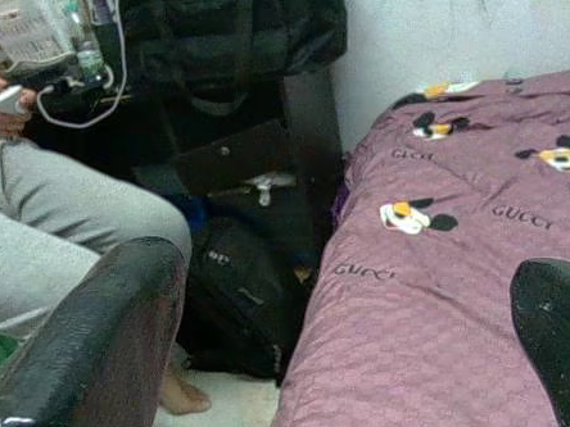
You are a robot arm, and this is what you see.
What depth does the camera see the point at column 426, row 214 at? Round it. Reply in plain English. 87 centimetres or so.
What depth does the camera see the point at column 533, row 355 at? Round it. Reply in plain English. 9 centimetres or so.
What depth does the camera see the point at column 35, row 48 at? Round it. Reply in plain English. 134 centimetres or so.
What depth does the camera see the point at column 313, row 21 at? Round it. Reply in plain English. 101 centimetres or so.
